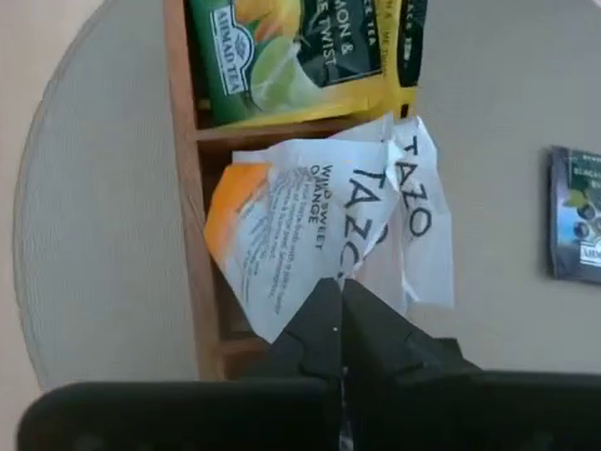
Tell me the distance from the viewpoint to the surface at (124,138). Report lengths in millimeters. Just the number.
193

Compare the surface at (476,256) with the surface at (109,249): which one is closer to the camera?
surface at (109,249)

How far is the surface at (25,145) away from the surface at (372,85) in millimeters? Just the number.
159

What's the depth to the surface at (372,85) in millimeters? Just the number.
141

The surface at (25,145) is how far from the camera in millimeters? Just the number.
185

